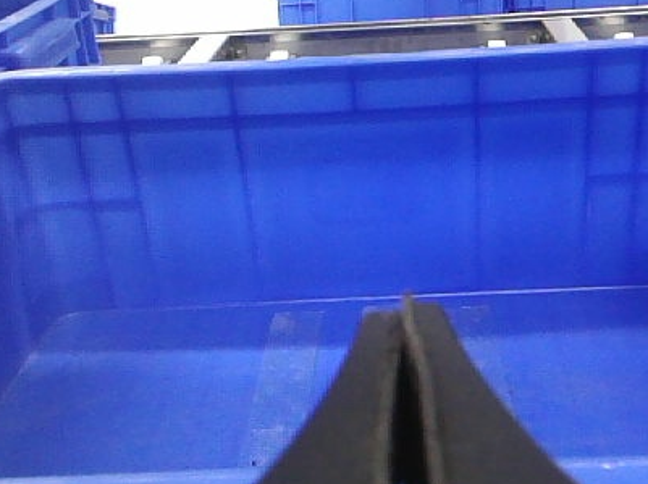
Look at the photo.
| fingertip-to-blue crate at x=131, y=262 lateral offset (centimetres; count right as positive) | -16.5 |
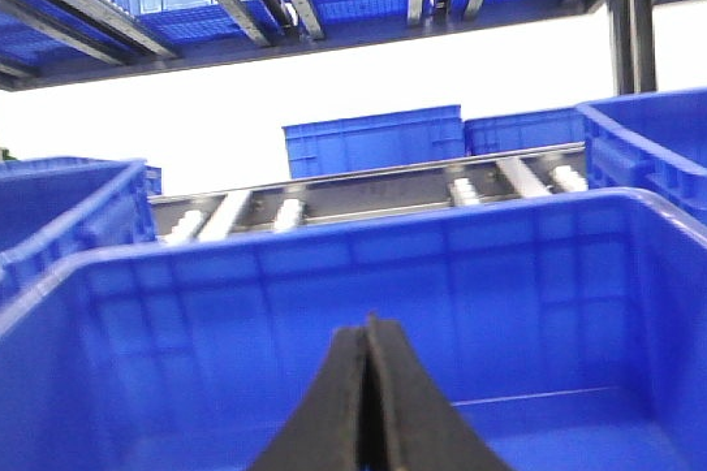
| fingertip-to-blue crate at x=134, y=381 lateral offset (centimetres; use signs: + is right) | -17.9 |
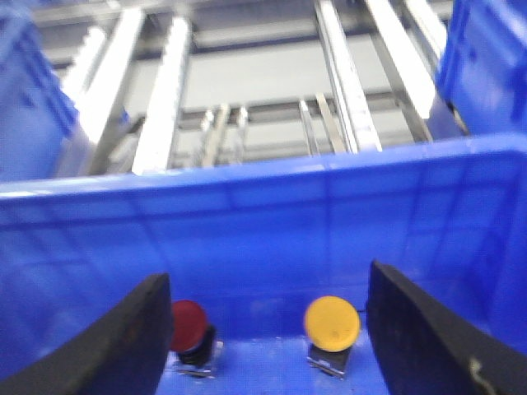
| fingertip-to-blue crate at x=253, y=240 lateral offset (centimetres; count right as positive) | -1.1 |
